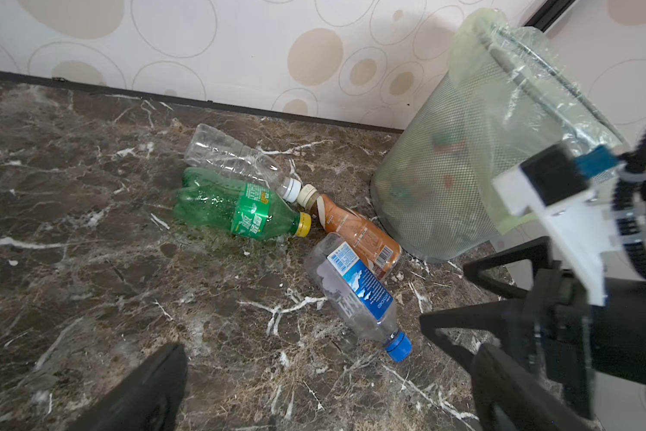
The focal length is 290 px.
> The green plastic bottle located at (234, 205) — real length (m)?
Maybe 0.16 m.
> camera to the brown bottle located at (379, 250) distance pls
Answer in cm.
Looks like 39 cm.
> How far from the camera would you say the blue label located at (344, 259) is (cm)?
Roughly 36 cm from the viewpoint.
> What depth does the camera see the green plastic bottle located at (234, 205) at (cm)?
Estimated at 33 cm.
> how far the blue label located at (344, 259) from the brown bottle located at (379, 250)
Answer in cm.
roughly 6 cm
